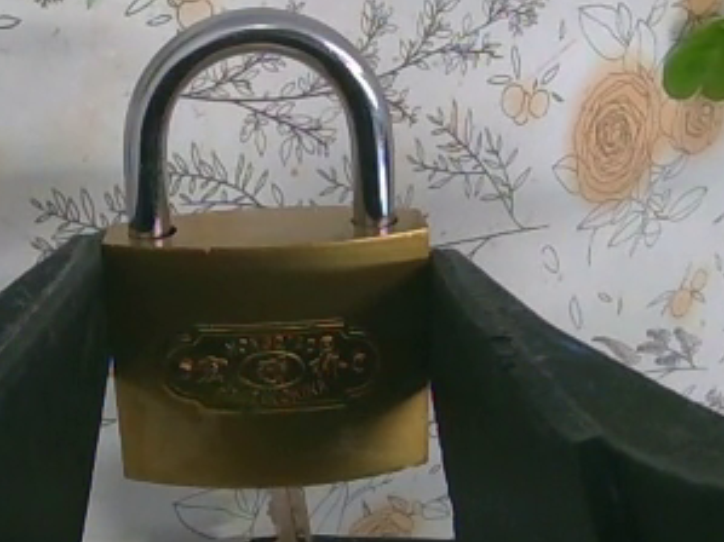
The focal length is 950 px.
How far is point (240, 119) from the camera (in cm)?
21.7
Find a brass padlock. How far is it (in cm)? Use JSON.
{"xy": [265, 327], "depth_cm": 13.6}
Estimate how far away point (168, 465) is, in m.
0.143
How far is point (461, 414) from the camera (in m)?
0.121
